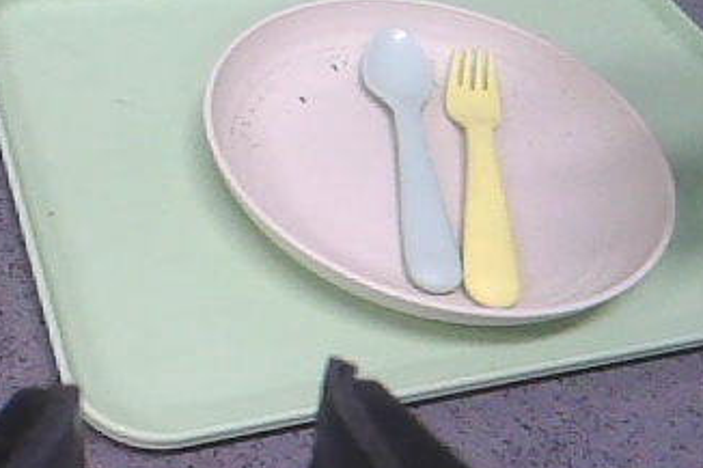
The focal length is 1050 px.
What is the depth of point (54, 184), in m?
0.436
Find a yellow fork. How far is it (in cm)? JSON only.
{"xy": [471, 89], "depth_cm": 50.2}
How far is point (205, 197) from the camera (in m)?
0.441
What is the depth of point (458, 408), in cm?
38.5
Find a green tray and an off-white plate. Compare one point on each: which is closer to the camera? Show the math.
Green tray: pixel (193, 337), depth ≈ 38.9 cm
Off-white plate: pixel (298, 139), depth ≈ 47.0 cm
Comparison: 38.9 < 47.0
Closer: green tray
